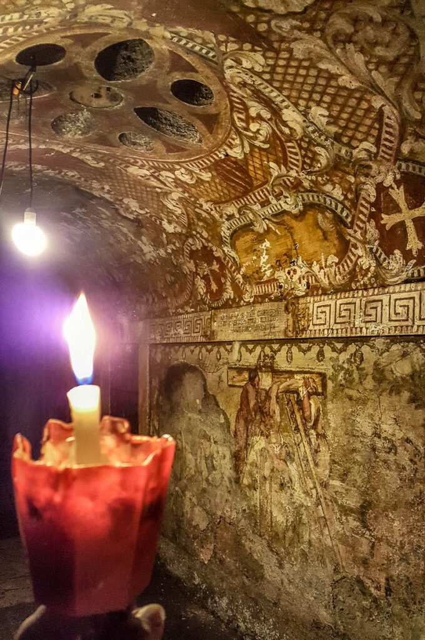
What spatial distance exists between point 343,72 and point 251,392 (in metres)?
2.70

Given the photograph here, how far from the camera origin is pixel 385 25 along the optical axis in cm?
205

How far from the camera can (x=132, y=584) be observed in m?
0.67

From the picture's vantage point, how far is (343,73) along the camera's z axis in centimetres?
237

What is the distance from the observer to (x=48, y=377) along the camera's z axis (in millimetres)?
7906

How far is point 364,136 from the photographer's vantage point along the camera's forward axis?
263 centimetres

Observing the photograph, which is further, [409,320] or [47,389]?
[47,389]

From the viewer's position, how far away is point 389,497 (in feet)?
9.94

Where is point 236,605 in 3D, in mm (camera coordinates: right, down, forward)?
(219, 2600, 4426)

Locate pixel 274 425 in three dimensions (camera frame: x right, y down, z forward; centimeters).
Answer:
(52, 88, 405)

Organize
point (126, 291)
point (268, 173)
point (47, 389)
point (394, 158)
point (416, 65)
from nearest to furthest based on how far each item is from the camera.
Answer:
1. point (416, 65)
2. point (394, 158)
3. point (268, 173)
4. point (126, 291)
5. point (47, 389)

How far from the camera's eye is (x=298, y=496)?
12.5 feet

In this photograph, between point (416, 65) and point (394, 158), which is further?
point (394, 158)

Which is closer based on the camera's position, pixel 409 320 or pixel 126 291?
pixel 409 320

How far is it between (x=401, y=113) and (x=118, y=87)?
5.65 ft

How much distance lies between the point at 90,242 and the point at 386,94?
180 inches

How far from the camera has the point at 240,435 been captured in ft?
14.6

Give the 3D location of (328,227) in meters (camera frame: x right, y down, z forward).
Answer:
(0.79, -0.63, 3.33)

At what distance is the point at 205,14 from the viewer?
2.32 meters

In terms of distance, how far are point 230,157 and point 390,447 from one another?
222 cm

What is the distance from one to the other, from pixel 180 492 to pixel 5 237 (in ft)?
14.2

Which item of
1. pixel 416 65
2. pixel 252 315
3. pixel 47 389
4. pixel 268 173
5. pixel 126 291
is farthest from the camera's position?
pixel 47 389

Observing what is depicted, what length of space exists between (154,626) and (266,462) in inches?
140
